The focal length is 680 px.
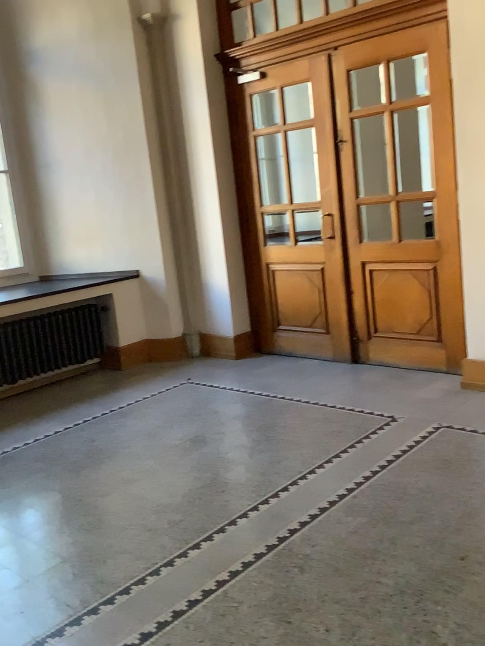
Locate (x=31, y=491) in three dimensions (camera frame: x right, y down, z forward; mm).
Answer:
(-1209, 961, 3979)

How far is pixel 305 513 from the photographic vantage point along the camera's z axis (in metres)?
3.36

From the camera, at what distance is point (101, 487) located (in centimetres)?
392

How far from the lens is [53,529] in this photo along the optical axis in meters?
3.49

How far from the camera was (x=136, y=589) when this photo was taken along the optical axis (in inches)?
113

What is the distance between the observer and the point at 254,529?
10.7 ft

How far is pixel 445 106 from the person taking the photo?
4.78 meters

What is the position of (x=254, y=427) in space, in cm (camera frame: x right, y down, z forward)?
(8, 70, 462)

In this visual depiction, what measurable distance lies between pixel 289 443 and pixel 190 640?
1.85 m

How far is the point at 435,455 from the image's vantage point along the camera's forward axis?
383cm

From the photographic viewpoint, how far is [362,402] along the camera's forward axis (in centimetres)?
485

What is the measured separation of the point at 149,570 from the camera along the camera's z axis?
301 centimetres

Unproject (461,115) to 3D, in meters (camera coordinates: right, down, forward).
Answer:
(1.51, -1.43, 4.56)

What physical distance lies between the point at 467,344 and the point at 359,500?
1.92 m
